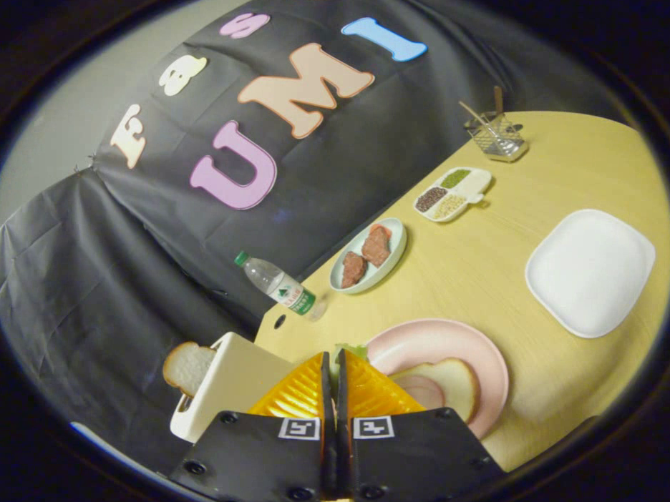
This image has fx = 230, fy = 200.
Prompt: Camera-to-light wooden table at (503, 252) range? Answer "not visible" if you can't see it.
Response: 23.9cm

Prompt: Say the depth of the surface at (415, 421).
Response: 5.8cm

